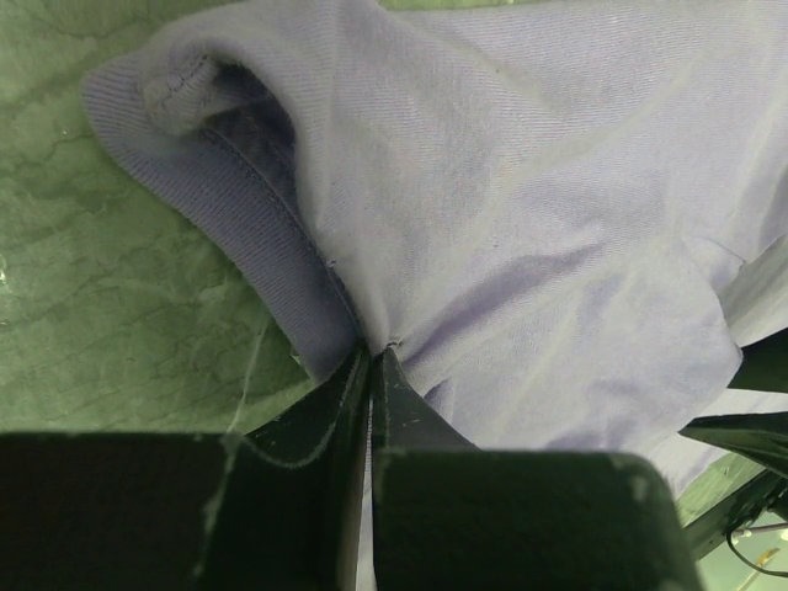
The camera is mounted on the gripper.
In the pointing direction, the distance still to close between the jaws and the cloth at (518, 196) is 41mm.
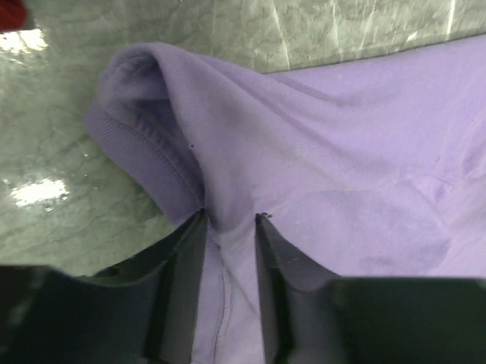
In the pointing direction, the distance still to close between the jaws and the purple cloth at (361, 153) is 60mm.
